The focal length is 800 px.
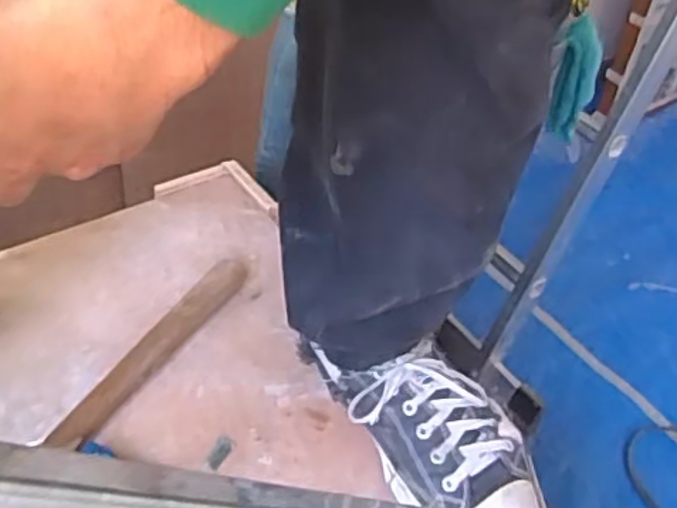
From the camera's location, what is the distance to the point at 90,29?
27.0 centimetres

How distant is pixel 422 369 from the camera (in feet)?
1.99

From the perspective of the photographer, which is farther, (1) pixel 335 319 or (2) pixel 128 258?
(2) pixel 128 258

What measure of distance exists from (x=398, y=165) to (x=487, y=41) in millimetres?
110

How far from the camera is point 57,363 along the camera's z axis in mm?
690

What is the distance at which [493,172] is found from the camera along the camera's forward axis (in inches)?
18.21

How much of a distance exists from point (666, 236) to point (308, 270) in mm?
1429

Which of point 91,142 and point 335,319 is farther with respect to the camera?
point 335,319

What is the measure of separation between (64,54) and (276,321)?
478 millimetres

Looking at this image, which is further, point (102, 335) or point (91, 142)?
point (102, 335)

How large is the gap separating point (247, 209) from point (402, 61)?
475 mm

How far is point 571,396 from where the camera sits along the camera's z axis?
1412mm

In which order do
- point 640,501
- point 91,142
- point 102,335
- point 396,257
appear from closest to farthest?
1. point 91,142
2. point 396,257
3. point 102,335
4. point 640,501

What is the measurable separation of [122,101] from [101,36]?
0.090 feet

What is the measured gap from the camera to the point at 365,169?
0.47 m

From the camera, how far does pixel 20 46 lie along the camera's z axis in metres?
0.28

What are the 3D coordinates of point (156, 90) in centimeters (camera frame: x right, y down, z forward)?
(-6.3, -5.8, 28.7)

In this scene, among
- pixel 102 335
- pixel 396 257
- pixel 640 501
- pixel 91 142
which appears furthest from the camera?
pixel 640 501

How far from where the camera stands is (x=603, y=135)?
3.771ft

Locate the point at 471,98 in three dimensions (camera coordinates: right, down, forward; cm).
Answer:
(7.1, -8.2, 41.1)

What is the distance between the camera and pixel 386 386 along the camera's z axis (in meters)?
0.60

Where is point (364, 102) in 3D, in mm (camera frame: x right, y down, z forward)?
(15, -82, 428)

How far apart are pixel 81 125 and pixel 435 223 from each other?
24.3cm
